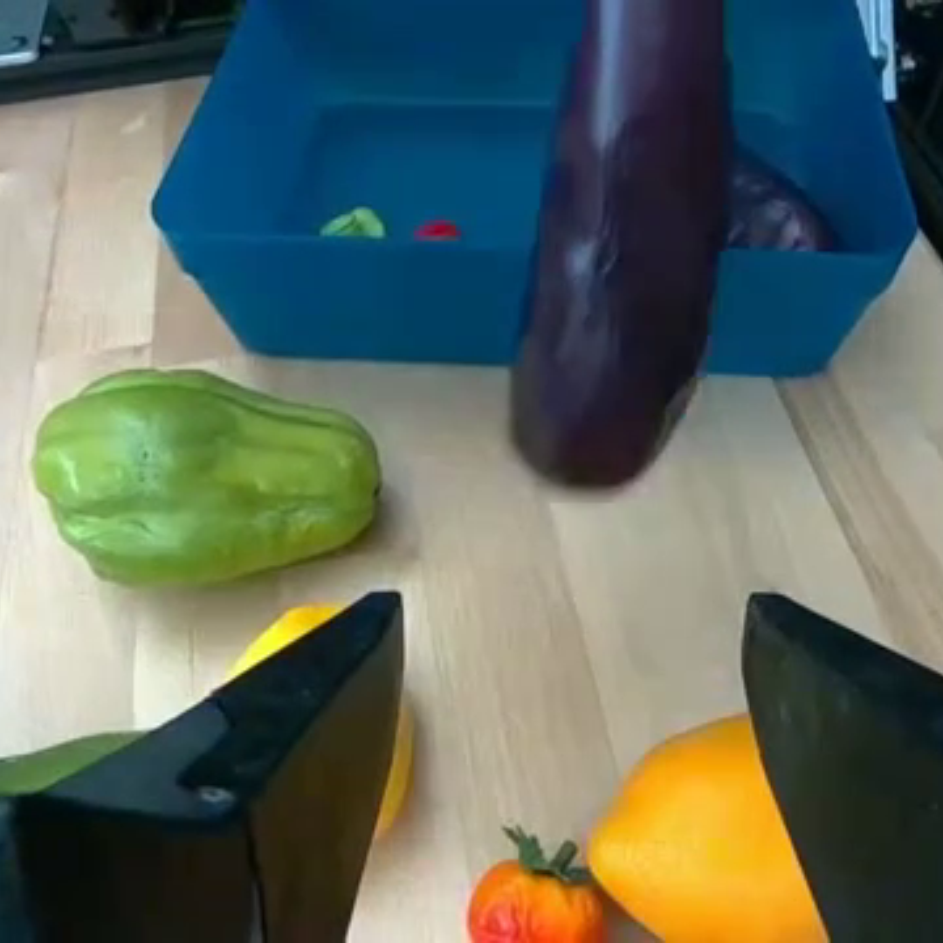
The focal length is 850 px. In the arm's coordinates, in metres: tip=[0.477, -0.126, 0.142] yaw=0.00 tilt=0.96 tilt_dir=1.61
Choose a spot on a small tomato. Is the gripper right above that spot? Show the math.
Small tomato: pixel (538, 899)
Where the gripper would land: (571, 859)
Error right in the image ≈ -0.008 m
Error up in the image ≈ -0.014 m
Image right, in the arm's axes = (cos(yaw), sin(yaw)) = (cos(0.00), sin(0.00)) = (1.000, 0.000)
Image up, in the arm's axes = (-sin(yaw), cos(yaw)) = (0.000, 1.000)
Move = error right × image right + error up × image up = -0.008 × (1.000, 0.000) + (-0.014) × (0.000, 1.000) = (-0.008, -0.014) m
Target = tip + move = (0.477, -0.126) + (-0.008, -0.014) = (0.469, -0.140) m
Distance to move = √((-0.008)² + (-0.014)²) = 0.016 m
Lined up (within 0.02 m)? 0.016 < 0.02, so yes
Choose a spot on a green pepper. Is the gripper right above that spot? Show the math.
Green pepper: pixel (205, 472)
Where the gripper would land: (571, 859)
Error right in the image ≈ -0.102 m
Error up in the image ≈ 0.096 m
Image right, in the arm's axes = (cos(yaw), sin(yaw)) = (cos(0.00), sin(0.00)) = (1.000, 0.000)
Image up, in the arm's axes = (-sin(yaw), cos(yaw)) = (0.000, 1.000)
Move = error right × image right + error up × image up = -0.102 × (1.000, 0.000) + 0.096 × (0.000, 1.000) = (-0.102, 0.096) m
Target = tip + move = (0.477, -0.126) + (-0.102, 0.096) = (0.375, -0.030) m
Distance to move = √((-0.102)² + 0.096²) = 0.140 m
Lined up (within 0.02 m)? 0.140 ≥ 0.02, so no
